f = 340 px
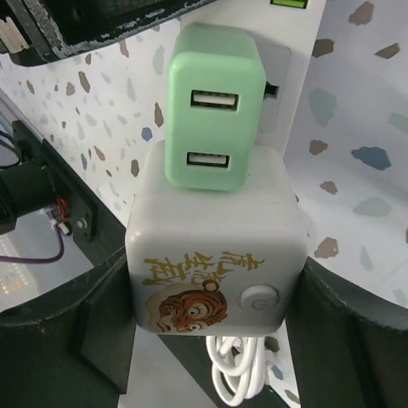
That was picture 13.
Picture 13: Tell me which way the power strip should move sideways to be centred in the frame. left
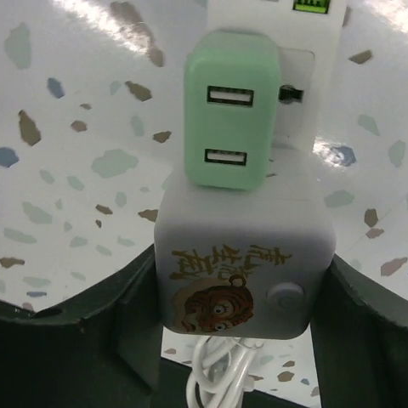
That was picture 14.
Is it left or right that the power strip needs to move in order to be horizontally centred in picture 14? left
